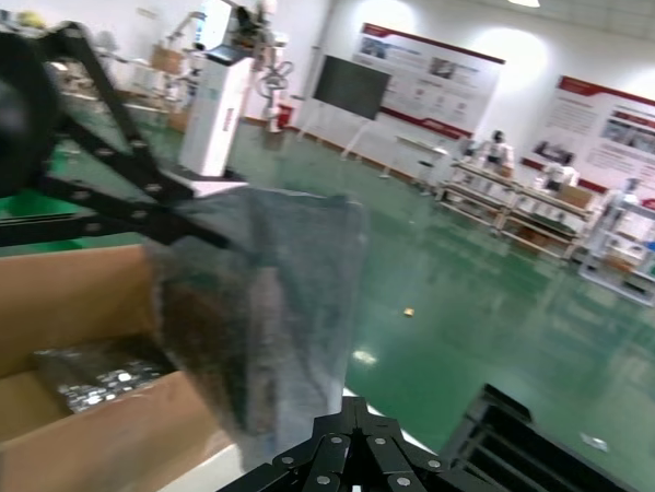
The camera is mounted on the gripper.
Input: I want to know how far the spot at pixel [196, 119] is from the camera. A rough figure will do.
Output: about 3.1 m
Input: what is distance between the spot at pixel [373, 27] and the spot at pixel [196, 119]
A rough figure will do.
Output: about 5.1 m
Input: How far do you reckon the spot at pixel [82, 262] is from the spot at pixel [545, 170]? A rough figure will do.
Output: about 6.6 m
Input: What's nearer the camera in this picture, the spot at pixel [545, 170] or the spot at pixel [373, 27]?
Output: the spot at pixel [545, 170]
Input: In terms of distance from the camera, does the spot at pixel [187, 88] exceed the spot at pixel [82, 262]? (yes/no)
Output: yes
Input: How far away from the viewer does the spot at pixel [107, 342] sit? A rough figure will do.
Output: about 0.6 m
Input: depth of the spot at pixel [540, 57]
A rough figure will do.
Output: about 6.1 m
